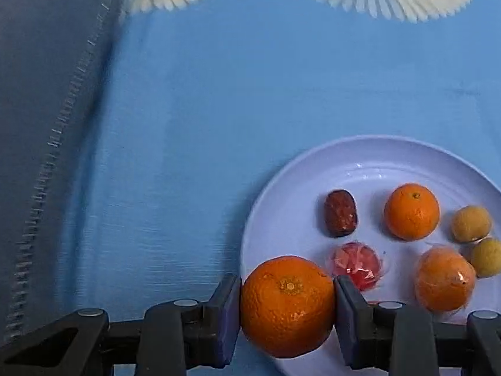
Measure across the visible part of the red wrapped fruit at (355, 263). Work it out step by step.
Physical size ≈ 3.2 cm
Edge pixels: (334, 250), (380, 278)
Size in the image = sqrt((380 - 334)^2 + (278 - 250)^2) = 54 px
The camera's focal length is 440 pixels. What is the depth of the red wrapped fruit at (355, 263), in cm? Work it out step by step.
Distance from the camera = focal length * physical size / size in the image = 440 * 3.2 / 54 = 26.1 cm
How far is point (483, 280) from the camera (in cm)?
27.3
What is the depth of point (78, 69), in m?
0.315
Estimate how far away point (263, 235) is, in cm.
26.9
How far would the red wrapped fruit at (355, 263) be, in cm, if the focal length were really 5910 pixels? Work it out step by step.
Distance from the camera = focal length * physical size / size in the image = 5910 * 3.2 / 54 = 350.2 cm
